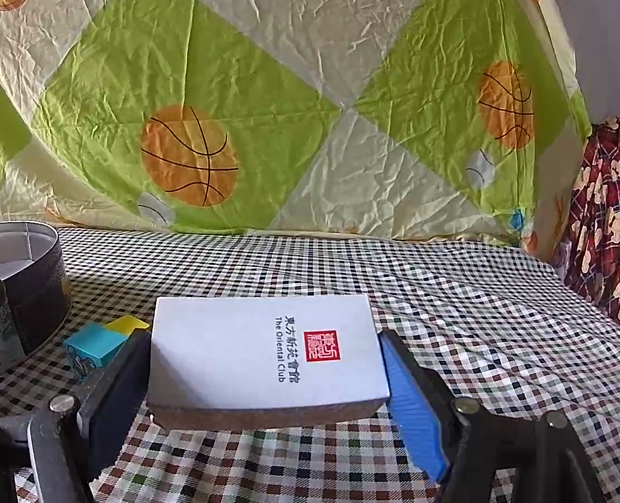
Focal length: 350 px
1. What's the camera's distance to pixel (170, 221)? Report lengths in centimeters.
53.2 centimeters
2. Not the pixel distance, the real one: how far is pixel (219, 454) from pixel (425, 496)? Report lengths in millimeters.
112 millimeters
